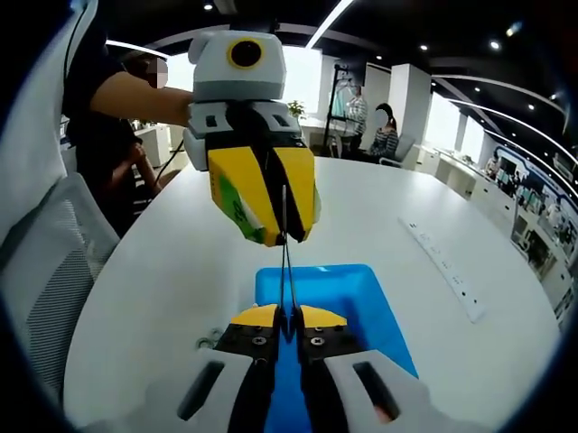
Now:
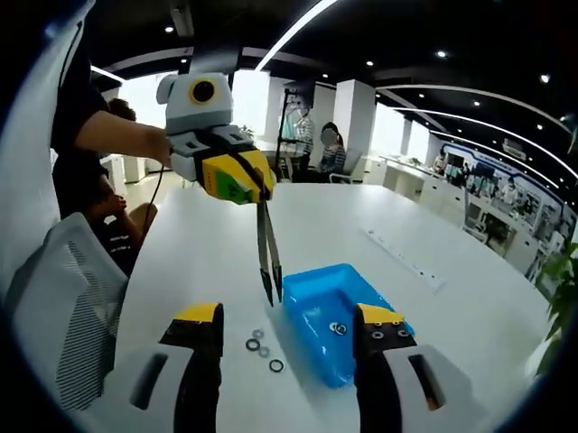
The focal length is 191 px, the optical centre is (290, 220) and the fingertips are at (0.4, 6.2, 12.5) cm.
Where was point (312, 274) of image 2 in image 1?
[322, 271]
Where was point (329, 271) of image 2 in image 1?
[343, 272]
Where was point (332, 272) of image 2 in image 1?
[347, 274]
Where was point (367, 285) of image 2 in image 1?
[383, 299]
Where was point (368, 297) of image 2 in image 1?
[382, 315]
